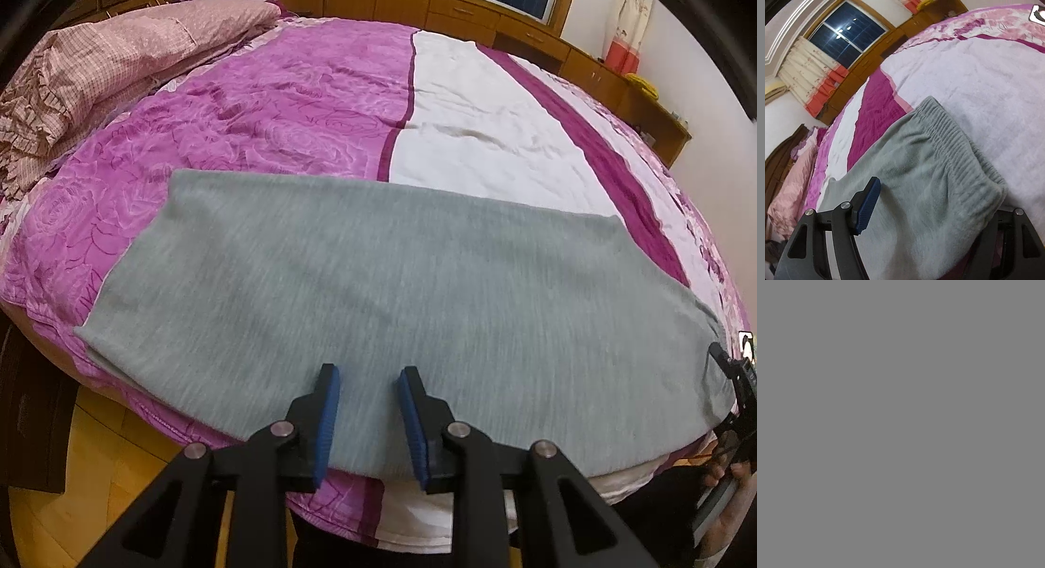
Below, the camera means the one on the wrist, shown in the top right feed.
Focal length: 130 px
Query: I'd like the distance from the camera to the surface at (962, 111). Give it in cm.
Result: Approximately 11.7 cm.
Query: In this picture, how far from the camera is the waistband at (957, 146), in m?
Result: Roughly 0.083 m from the viewpoint.
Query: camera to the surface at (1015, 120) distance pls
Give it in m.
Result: 0.074 m.
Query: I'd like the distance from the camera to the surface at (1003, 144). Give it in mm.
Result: 76 mm.
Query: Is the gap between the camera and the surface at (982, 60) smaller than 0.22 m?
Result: yes
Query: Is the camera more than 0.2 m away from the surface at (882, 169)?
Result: no
